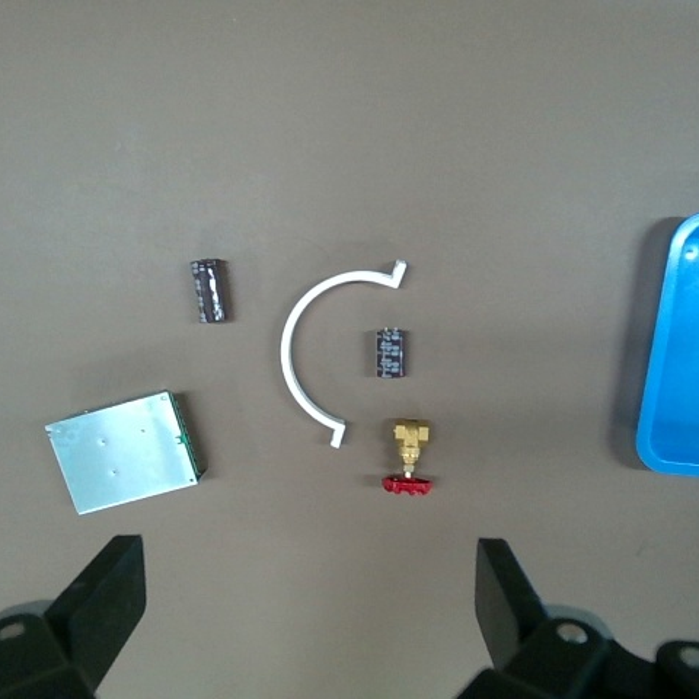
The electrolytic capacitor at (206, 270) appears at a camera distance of 55.0 cm.
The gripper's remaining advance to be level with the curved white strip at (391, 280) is 39.7 cm.
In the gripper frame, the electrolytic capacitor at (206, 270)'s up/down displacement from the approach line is 11.1 cm up.
